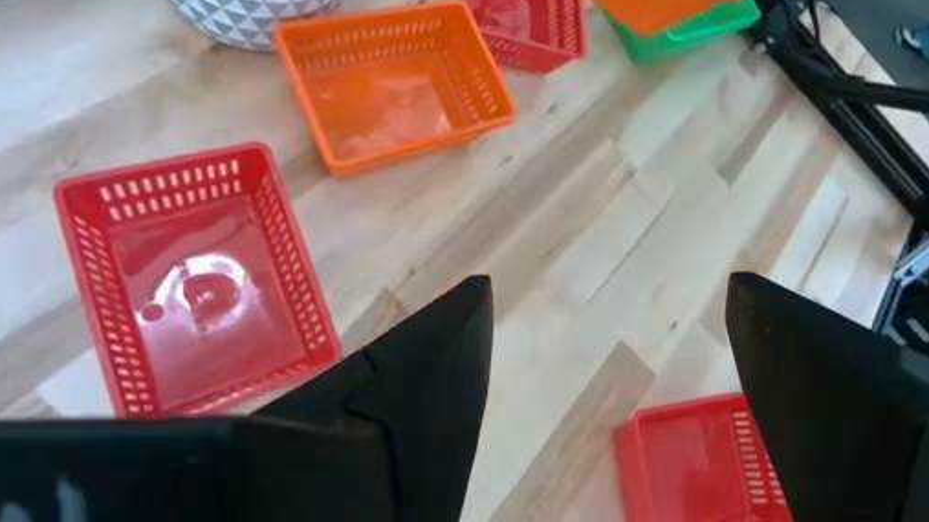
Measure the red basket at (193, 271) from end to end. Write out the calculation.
Real size ≈ 15.4 cm
Edge pixels: (164, 162), (234, 403)
Size in pixels = √((234 - 164)² + (403 - 162)²) = 251 px
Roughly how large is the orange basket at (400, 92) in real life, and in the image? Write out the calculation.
Real size ≈ 15.5 cm
Edge pixels: (301, 102), (489, 52)
Size in pixels = √((489 - 301)² + (102 - 52)²) = 195 px
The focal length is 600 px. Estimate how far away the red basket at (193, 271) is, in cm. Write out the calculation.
Depth = focal length × real size / size in pixels = 600 × 15.4 / 251 = 36.8 cm
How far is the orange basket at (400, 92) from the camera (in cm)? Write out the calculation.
Depth = focal length × real size / size in pixels = 600 × 15.5 / 195 = 47.7 cm
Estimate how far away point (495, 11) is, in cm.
59.0
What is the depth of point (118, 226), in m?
0.38
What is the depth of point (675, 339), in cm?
55.1
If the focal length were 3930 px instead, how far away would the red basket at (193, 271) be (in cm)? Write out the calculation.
Depth = focal length × real size / size in pixels = 3930 × 15.4 / 251 = 241.1 cm
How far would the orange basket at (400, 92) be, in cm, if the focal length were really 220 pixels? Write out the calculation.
Depth = focal length × real size / size in pixels = 220 × 15.5 / 195 = 17.5 cm
